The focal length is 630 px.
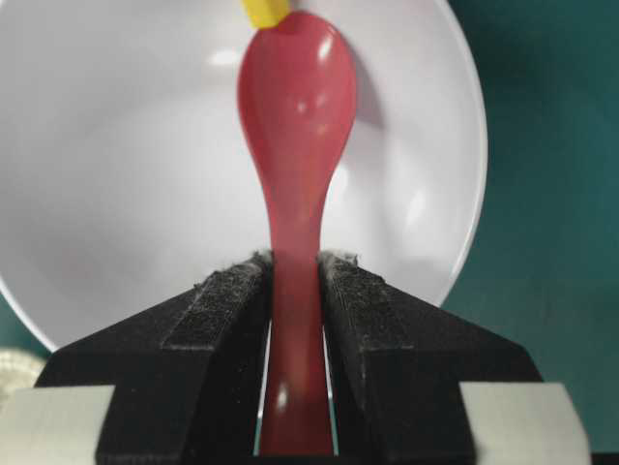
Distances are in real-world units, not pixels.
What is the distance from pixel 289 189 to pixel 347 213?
0.210 ft

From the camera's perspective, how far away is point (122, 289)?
0.223 m

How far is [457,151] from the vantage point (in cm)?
19.0

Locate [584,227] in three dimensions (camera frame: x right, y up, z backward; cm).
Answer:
(10.9, 0.6, -24.4)

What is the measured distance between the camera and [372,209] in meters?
0.227

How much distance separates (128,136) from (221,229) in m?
0.049

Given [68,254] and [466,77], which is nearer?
[466,77]

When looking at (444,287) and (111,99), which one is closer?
(444,287)

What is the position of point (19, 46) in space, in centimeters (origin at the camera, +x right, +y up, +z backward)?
(-8.6, 5.9, -18.8)

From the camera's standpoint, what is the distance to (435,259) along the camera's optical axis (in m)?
0.195

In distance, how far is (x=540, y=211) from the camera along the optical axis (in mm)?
245

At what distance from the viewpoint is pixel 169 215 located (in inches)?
9.49

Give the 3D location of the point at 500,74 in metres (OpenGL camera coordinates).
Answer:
(0.074, 0.063, -0.237)

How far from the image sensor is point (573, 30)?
0.233 m

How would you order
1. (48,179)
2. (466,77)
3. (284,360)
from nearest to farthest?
(284,360) → (466,77) → (48,179)

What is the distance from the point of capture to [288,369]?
15.3cm

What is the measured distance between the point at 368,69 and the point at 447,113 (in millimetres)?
34

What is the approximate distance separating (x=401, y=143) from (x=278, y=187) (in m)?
0.061

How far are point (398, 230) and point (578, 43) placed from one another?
100mm

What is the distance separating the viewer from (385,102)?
215 mm

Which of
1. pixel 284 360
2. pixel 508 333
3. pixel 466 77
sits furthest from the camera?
pixel 508 333

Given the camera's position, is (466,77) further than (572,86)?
No

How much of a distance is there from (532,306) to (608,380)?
43 millimetres
